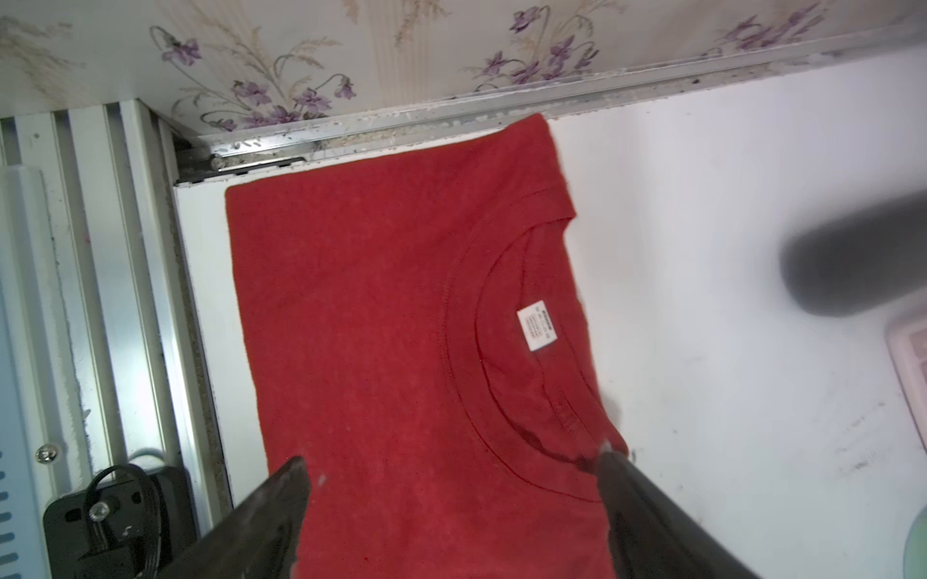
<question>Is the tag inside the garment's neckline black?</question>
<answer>No, it's white</answer>
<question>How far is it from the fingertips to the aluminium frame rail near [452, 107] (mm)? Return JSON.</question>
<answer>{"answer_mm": 274}</answer>
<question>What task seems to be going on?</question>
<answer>Folding or handling a shirt</answer>
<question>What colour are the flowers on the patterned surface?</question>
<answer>Purple</answer>
